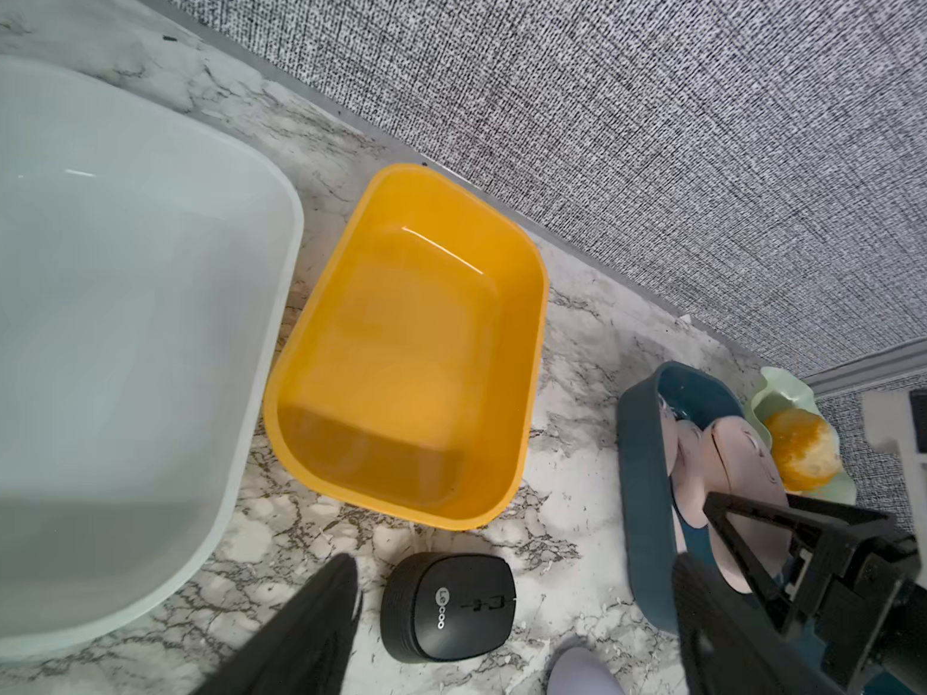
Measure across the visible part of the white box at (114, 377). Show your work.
Physical span ≈ 24.8 cm
Edges: (114, 88), (114, 630)
Span in pixels = 630 - 88 = 542 px
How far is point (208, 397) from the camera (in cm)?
24.0
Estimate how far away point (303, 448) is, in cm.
25.6
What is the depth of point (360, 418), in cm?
28.3
